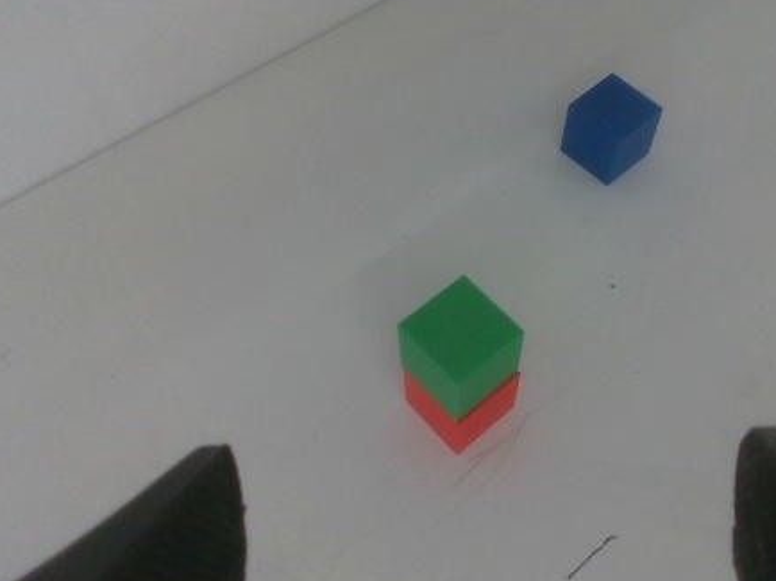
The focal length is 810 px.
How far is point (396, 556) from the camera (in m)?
0.485
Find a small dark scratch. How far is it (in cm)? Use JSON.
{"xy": [614, 537], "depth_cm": 49.1}
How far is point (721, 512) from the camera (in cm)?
49.9
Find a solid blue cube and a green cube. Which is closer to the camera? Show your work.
Solid blue cube: at (614, 115), depth ≈ 60.8 cm
Green cube: at (462, 338), depth ≈ 43.4 cm
Depths: 43.4 < 60.8
Answer: green cube
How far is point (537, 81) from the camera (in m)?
0.701
